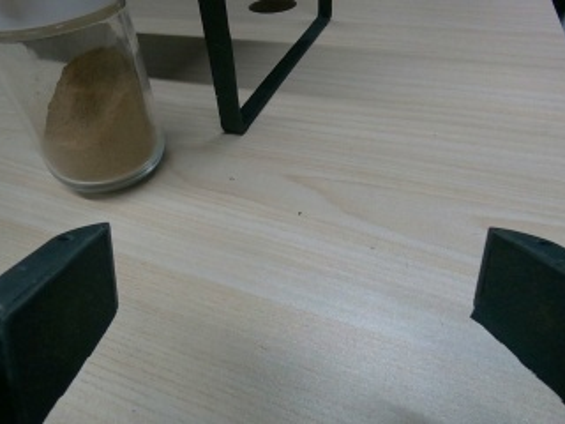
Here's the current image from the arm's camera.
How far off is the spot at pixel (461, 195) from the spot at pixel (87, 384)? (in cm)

It comes to 17.2 centimeters.

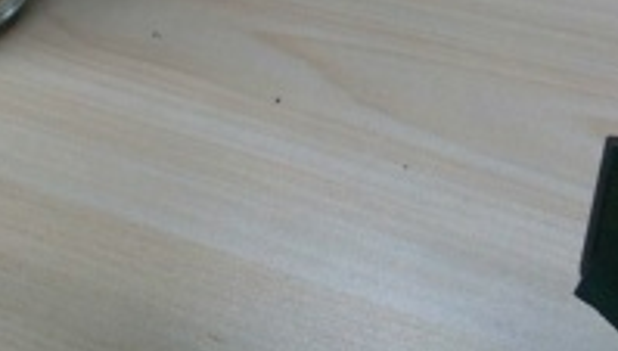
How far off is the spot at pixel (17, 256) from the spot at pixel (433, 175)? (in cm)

It comes to 9.5 centimeters.

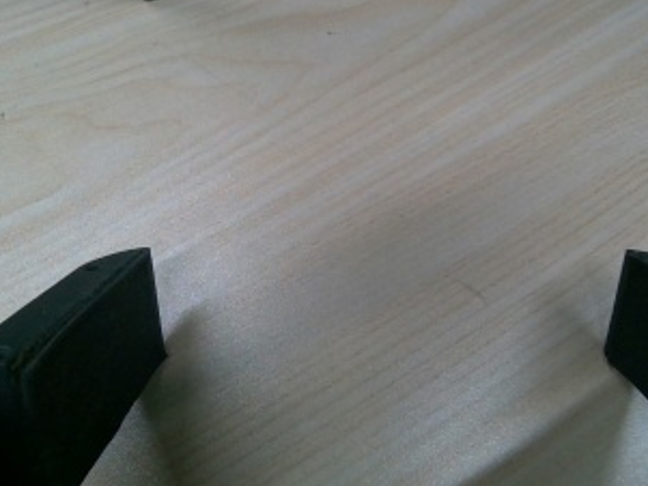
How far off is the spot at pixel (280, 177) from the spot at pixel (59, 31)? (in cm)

It comes to 11.5 centimeters.

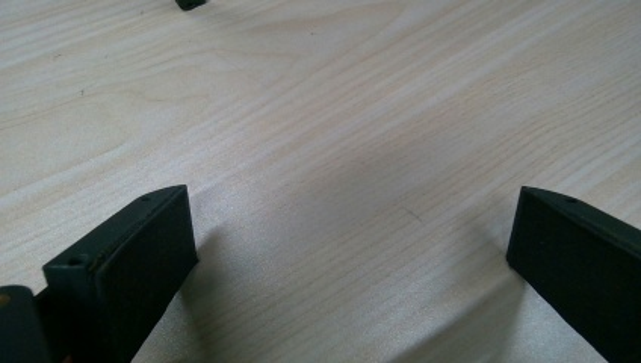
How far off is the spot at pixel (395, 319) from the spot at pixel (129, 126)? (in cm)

It comes to 15.1 centimeters.

